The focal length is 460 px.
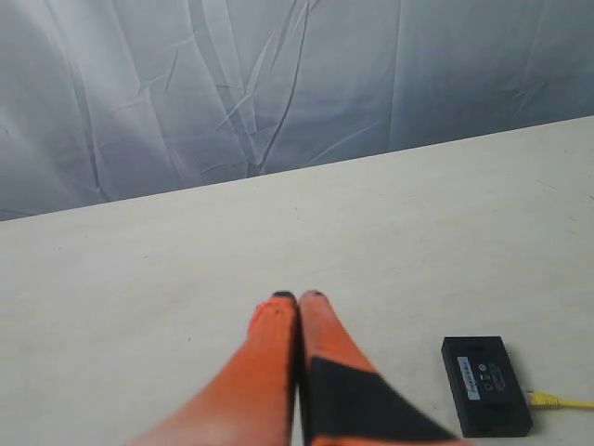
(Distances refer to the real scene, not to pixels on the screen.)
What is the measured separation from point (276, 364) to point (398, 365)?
406 mm

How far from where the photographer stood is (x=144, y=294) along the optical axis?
533 mm

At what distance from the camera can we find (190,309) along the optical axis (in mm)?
512

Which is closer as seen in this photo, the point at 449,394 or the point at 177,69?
the point at 449,394

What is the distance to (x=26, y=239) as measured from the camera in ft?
2.02

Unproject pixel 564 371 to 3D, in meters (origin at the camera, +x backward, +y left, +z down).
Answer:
(-0.438, -0.255, 0.160)

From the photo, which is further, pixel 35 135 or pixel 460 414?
pixel 35 135

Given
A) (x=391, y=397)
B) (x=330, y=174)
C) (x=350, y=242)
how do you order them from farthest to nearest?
(x=330, y=174), (x=350, y=242), (x=391, y=397)

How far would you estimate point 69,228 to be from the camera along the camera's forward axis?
62.8 cm

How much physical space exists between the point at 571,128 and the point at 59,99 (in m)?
0.82

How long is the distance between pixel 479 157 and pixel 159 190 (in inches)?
21.65

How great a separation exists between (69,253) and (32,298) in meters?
0.07

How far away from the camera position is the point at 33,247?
60.1 cm

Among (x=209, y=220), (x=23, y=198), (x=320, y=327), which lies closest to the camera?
(x=320, y=327)

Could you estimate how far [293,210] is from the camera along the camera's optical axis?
638mm

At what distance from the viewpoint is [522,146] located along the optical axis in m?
0.74

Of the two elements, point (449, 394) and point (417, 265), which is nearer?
point (449, 394)

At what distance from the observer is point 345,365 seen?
0.08m

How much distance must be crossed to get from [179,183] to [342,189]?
12.89 inches

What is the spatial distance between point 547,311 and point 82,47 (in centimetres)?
68.2

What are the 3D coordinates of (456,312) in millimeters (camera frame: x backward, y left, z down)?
(-496, -173, 119)

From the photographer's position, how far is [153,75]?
2.322 feet

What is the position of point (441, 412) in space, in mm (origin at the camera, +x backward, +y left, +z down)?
(-415, -131, 188)
